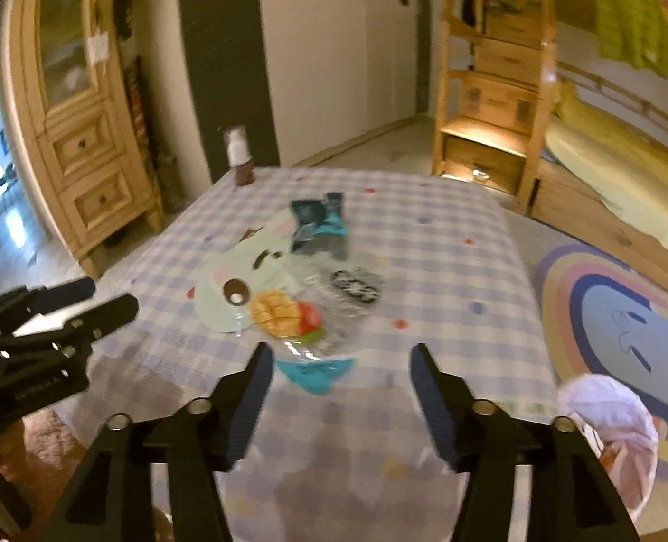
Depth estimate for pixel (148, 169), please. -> Depth: 1121 millimetres.
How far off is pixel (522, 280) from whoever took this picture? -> Roughly 257 millimetres from the viewpoint.
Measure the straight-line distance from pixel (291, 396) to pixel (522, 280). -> It's about 247 millimetres.
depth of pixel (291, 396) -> Close to 180 millimetres.
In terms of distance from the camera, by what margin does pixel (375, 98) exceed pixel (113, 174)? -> Roughly 840 millimetres.
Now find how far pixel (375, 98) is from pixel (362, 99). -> 153 millimetres or so.
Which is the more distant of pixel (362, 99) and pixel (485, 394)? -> Pixel (362, 99), by depth.
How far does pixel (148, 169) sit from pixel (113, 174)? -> The distance is about 293 millimetres.
